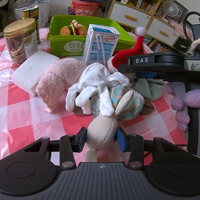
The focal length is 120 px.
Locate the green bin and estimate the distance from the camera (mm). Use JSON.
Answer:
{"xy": [65, 44], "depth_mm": 254}

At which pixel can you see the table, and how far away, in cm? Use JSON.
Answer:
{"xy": [18, 110], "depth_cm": 18.1}

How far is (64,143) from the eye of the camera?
8.5 centimetres

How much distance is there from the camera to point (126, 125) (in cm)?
21.6

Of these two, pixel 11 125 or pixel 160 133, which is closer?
pixel 11 125

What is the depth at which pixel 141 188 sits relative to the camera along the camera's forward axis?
0.039 meters

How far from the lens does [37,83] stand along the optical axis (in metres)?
0.195

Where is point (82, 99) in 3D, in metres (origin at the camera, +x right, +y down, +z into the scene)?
(-0.026, -0.001, 0.176)

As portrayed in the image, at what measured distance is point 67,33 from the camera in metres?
0.255

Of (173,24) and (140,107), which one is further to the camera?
(173,24)

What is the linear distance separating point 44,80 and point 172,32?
1281 mm

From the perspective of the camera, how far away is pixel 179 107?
12.8 centimetres

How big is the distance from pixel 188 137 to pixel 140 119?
119 millimetres

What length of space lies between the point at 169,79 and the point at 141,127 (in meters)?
0.116

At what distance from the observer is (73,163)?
0.199ft

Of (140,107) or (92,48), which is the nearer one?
(140,107)

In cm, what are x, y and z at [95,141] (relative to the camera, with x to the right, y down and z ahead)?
(-0.6, 4.7, 12.6)

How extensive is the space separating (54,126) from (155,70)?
17.9 centimetres

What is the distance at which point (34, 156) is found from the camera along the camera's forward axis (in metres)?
0.060
